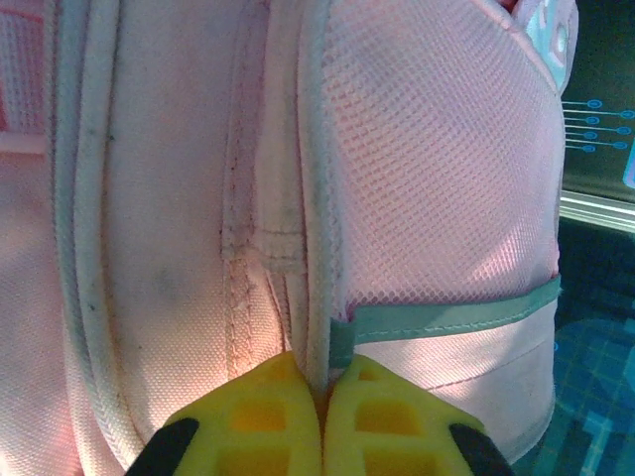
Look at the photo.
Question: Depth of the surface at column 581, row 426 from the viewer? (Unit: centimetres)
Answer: 64.0 centimetres

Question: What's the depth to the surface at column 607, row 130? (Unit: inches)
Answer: 22.1 inches

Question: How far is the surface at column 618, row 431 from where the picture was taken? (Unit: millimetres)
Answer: 617 millimetres

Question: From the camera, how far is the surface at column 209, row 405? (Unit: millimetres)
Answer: 67 millimetres

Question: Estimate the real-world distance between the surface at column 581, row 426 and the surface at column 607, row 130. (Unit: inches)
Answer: 19.0 inches

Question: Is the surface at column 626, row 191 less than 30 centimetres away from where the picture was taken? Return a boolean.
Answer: false

